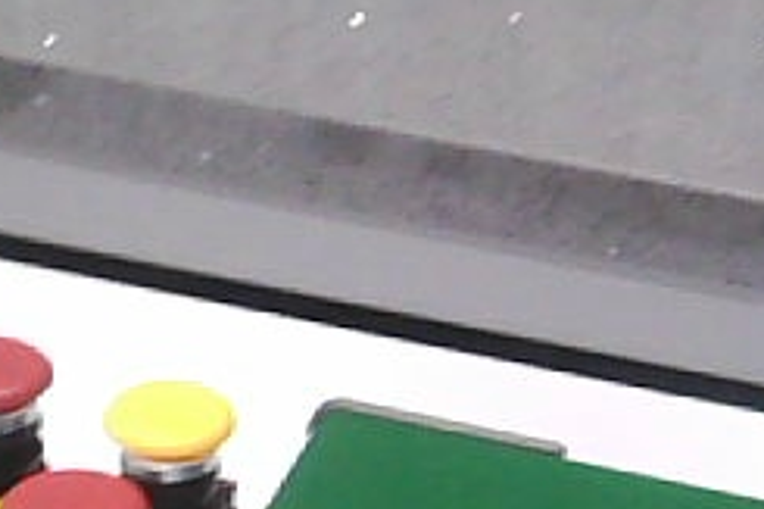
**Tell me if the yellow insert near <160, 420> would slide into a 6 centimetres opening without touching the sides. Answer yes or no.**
yes

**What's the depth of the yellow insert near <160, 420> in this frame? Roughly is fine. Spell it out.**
forty-five centimetres

